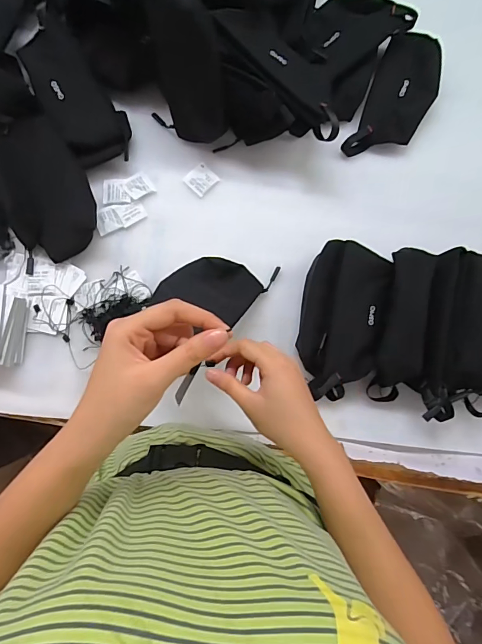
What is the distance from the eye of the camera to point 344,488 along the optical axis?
34.8 cm

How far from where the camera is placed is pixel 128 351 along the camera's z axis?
0.267m

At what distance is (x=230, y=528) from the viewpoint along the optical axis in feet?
0.896

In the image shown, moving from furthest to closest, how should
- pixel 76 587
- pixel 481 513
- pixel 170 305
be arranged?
pixel 481 513 > pixel 170 305 > pixel 76 587

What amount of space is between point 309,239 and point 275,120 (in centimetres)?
17.2

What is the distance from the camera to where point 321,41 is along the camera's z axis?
576mm

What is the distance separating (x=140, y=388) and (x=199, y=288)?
0.260m

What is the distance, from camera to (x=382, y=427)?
548 millimetres

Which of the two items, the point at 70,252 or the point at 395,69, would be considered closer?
the point at 70,252

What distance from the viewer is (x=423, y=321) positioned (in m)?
0.492

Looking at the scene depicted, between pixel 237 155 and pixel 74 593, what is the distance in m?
0.566

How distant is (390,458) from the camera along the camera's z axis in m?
0.555

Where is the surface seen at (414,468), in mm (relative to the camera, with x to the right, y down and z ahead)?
(245, 206, 554)

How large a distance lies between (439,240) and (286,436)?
431 millimetres

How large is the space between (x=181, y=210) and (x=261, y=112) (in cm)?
17.5

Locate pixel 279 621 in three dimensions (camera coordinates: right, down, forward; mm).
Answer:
(20, 159, 208)

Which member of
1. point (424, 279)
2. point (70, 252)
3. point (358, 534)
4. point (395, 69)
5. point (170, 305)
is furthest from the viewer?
point (395, 69)

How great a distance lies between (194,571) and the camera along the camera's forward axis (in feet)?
0.758

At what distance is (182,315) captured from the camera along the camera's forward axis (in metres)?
0.279

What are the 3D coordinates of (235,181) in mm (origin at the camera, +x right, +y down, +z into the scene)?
(-8, -212, 593)

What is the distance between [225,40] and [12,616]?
0.574m

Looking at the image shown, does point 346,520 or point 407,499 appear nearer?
point 346,520

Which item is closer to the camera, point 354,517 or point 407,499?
point 354,517
